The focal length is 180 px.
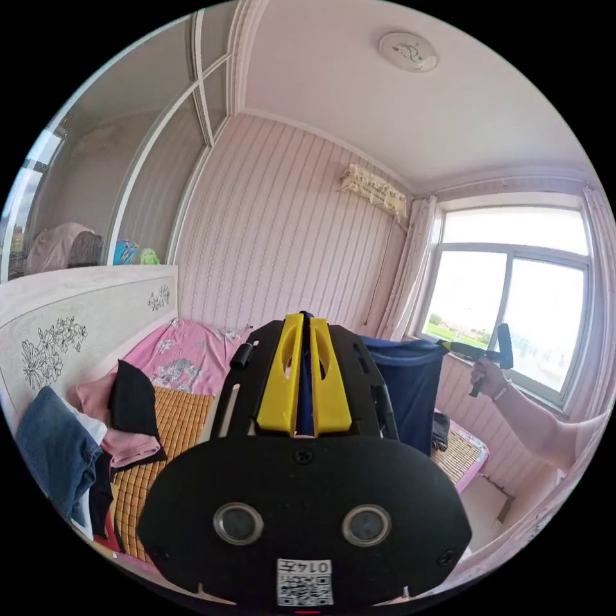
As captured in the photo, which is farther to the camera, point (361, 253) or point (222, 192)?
point (361, 253)

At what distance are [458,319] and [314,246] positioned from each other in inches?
87.28

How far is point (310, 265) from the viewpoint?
7.720 feet

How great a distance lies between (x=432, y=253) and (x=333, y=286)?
5.805 feet

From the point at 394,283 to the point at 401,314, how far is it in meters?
0.569

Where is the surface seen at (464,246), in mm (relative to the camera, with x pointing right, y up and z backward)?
(2391, 1057, -2058)

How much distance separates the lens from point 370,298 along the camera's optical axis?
2.799 m

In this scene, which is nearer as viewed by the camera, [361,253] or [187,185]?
[187,185]

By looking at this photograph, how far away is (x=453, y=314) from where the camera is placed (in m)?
2.059

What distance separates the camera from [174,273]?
1707 millimetres

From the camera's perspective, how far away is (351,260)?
2530 mm

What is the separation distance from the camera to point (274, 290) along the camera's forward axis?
228.2 cm

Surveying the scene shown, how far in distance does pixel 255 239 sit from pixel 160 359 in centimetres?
164.9

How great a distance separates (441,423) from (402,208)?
285.8 centimetres

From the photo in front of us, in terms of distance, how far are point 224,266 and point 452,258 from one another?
324.7 cm

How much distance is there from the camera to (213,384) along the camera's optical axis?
3.620 ft

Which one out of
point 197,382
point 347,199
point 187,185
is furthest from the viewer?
point 347,199

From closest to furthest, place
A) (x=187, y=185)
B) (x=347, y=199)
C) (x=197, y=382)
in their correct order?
1. (x=197, y=382)
2. (x=187, y=185)
3. (x=347, y=199)

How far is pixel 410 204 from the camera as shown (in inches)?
102.75

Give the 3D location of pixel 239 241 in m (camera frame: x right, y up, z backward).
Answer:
(-0.832, 0.875, -1.981)

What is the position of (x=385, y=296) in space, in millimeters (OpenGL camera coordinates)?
(1283, 300, -2863)

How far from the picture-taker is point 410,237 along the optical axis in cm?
262.0

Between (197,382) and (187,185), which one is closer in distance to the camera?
(197,382)
